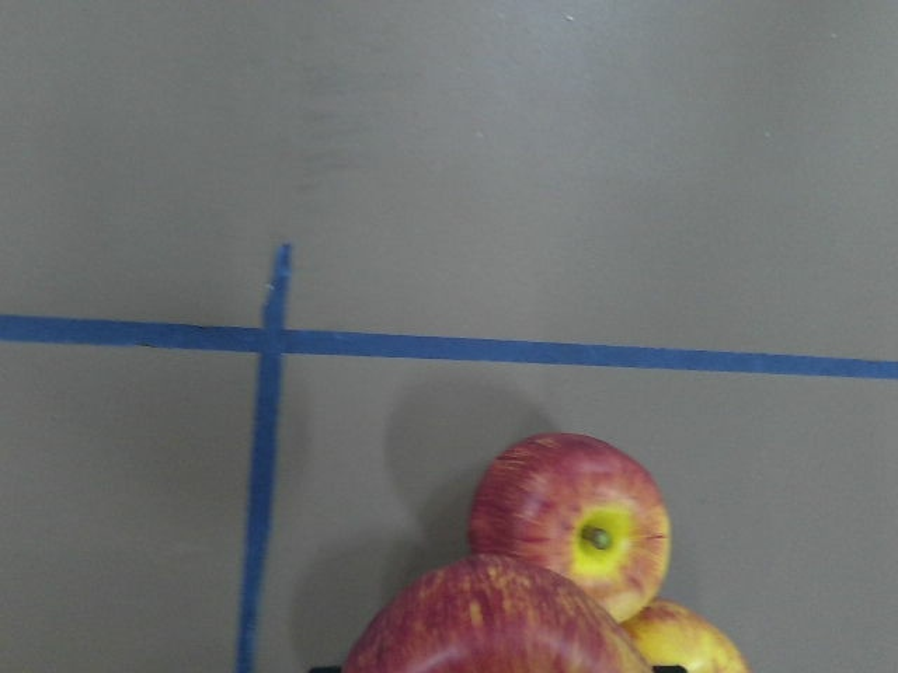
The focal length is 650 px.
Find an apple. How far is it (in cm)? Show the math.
Location: (566, 504)
Edges: (486, 471), (668, 558)
Span in pixels = sqrt((668 - 486)**2 + (558 - 471)**2) = 202 px
Physical span ~ 7.2 cm
Distance from the camera = focal length * physical span / span in pixels = 650 * 7.2 / 202 = 23.2 cm
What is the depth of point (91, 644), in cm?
23.6
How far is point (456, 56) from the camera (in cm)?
28.8
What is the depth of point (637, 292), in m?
0.305
